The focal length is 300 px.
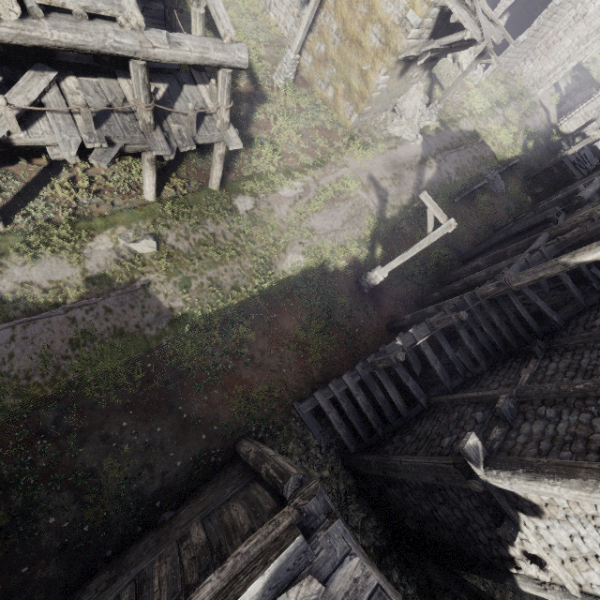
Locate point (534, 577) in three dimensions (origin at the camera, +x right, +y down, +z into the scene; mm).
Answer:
(4819, 5704, 6156)

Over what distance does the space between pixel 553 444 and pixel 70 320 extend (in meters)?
11.7

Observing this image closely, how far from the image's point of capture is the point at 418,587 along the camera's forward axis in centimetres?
861

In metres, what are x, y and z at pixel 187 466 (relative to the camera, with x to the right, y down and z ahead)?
(-3.10, 4.61, 8.30)

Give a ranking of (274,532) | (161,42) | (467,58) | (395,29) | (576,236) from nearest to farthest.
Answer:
(274,532) → (161,42) → (576,236) → (395,29) → (467,58)

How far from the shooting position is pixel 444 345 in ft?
31.8

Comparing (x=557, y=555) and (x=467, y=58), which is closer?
(x=557, y=555)

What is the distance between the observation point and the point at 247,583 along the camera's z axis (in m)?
3.67

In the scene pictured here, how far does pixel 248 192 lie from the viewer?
503 inches

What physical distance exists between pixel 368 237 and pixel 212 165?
7.78 meters

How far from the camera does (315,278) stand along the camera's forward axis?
41.3 ft

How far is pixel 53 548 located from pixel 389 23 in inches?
843

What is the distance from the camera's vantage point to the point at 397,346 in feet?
32.2

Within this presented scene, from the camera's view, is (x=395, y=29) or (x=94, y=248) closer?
(x=94, y=248)

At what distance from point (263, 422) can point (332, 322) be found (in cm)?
465

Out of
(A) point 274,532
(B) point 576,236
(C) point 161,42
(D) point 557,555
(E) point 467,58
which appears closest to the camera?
(A) point 274,532

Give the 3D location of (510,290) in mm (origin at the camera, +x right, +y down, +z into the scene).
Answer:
(6204, -290, 8844)

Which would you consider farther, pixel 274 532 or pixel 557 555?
pixel 557 555

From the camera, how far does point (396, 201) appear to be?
16.4 meters

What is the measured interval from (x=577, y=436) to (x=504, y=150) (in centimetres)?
2514

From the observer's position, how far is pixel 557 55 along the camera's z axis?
26594 millimetres

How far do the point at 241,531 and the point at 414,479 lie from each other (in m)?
4.51

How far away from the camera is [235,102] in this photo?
14.8 m
